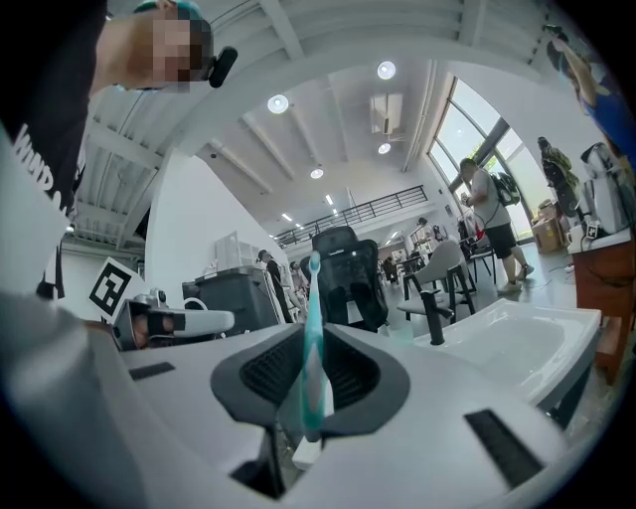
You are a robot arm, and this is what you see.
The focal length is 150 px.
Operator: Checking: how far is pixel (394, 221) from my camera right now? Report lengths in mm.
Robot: 5317
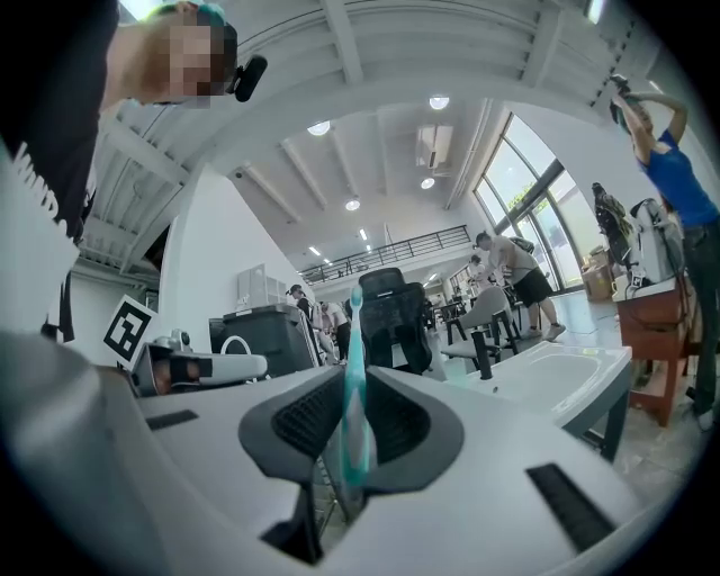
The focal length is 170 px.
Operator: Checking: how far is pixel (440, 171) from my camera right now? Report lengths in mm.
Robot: 4794
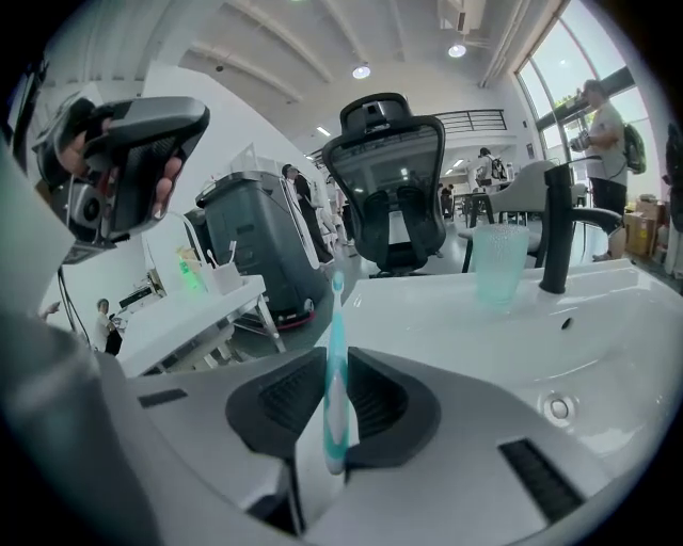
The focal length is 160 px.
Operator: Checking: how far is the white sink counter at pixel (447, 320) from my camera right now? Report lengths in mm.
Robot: 183
